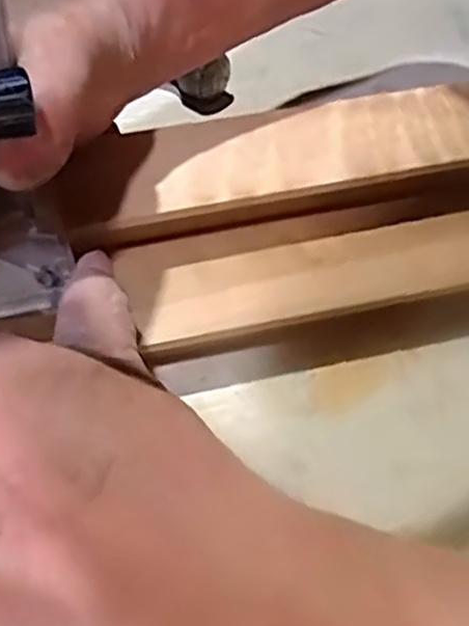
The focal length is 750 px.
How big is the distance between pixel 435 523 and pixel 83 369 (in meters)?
0.146

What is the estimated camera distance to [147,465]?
0.167 m

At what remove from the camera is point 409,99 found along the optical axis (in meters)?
0.373

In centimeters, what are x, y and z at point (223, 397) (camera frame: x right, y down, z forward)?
(-0.5, 3.2, 29.5)

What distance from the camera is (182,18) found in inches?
11.95

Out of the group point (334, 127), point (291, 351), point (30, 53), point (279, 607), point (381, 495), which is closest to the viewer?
point (279, 607)

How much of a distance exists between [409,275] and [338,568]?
0.180m

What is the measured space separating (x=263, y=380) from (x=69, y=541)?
0.151m

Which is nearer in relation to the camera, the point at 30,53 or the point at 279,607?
the point at 279,607

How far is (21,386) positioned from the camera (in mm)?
171

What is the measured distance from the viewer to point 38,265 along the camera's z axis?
0.259 metres

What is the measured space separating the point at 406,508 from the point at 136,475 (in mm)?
136

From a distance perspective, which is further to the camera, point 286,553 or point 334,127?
point 334,127

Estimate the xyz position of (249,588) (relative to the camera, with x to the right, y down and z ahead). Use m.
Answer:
(0.003, 0.053, 0.153)

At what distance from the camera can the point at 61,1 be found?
9.83 inches

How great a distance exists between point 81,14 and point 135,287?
10.7cm

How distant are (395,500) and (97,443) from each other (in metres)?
0.140

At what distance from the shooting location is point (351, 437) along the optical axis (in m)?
0.288

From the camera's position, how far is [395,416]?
29.6 cm

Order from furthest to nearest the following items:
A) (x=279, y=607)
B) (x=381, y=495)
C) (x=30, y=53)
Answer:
(x=381, y=495) > (x=30, y=53) > (x=279, y=607)

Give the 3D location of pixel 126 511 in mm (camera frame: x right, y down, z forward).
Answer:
(-23, 41, 161)

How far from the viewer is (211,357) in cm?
30.7

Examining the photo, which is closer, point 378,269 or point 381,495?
point 381,495
